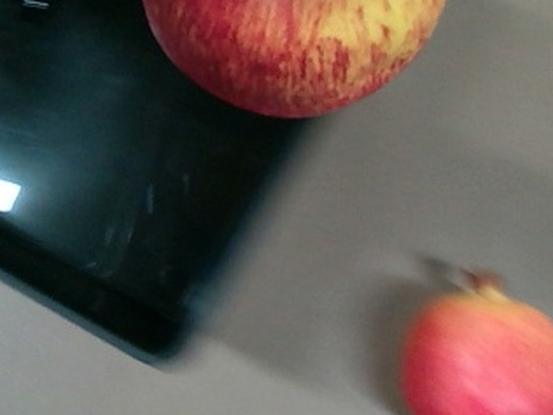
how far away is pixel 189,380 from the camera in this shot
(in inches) approximately 14.0 inches
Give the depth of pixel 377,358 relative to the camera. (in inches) approximately 14.4 inches
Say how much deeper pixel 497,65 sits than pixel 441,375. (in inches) approximately 3.9 inches
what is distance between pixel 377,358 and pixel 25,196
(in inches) approximately 8.1 inches
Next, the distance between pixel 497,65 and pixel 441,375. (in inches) approximately 7.7 inches
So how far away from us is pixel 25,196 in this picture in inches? approximately 14.1 inches
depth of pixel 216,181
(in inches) approximately 14.6 inches
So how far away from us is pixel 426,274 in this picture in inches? approximately 14.8 inches
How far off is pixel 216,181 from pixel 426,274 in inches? approximately 5.0 inches
